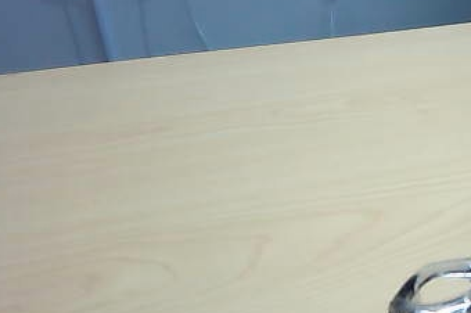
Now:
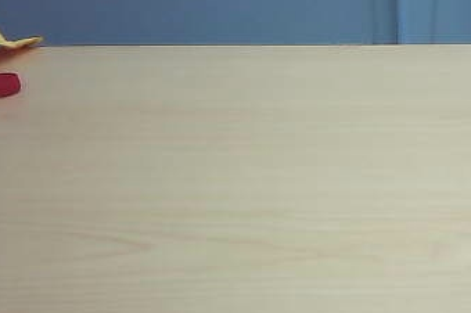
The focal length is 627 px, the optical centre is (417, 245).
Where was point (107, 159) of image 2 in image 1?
out of view
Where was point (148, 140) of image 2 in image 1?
out of view
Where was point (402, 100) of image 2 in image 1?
[62, 128]
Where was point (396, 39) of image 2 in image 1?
[106, 58]
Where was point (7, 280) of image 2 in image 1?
out of view
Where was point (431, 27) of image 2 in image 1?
[144, 42]
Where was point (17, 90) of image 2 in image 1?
out of view
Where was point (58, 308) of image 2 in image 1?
out of view
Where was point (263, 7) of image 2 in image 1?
out of view
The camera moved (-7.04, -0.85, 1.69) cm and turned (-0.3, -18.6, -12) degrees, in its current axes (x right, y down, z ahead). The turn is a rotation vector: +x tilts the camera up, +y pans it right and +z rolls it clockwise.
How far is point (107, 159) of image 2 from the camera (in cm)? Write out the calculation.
In image 1: out of view, so can't triangulate
Depth by eye ~ 46.5 cm
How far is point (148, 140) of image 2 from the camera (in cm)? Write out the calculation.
In image 1: out of view, so can't triangulate
Depth by eye ~ 49.1 cm
